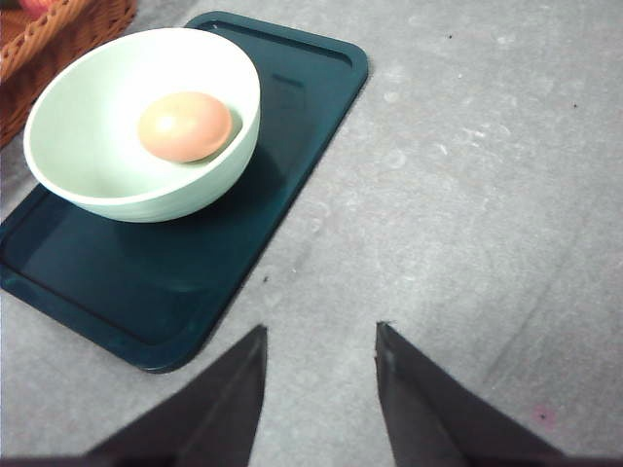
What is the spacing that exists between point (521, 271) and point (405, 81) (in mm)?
161

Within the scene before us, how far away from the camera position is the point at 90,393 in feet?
0.765

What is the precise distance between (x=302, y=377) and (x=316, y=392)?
11 mm

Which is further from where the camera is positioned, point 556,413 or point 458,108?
point 458,108

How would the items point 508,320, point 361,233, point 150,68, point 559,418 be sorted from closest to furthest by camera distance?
point 559,418
point 508,320
point 361,233
point 150,68

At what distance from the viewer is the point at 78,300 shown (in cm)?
25.6

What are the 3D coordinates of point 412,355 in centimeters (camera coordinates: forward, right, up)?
(10.3, 2.2, -2.9)

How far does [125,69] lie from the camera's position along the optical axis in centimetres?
28.3

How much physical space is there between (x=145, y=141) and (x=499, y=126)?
0.227 metres

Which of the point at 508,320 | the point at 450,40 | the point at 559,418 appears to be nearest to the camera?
the point at 559,418

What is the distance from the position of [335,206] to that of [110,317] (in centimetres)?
14.5

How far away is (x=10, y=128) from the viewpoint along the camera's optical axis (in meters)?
0.321

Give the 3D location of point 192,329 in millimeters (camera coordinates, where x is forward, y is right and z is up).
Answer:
(238, -69, -52)

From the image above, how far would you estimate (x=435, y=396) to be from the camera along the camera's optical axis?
0.277 ft

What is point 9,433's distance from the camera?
0.227 metres

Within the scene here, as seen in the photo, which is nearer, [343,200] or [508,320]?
[508,320]

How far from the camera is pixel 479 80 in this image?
0.317m

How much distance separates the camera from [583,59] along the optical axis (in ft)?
1.043

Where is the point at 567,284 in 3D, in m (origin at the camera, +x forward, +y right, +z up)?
(0.239, 0.134, -0.028)

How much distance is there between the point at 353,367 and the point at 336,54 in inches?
9.06

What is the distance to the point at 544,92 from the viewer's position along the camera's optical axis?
0.306 m

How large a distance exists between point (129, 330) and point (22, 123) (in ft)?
0.649
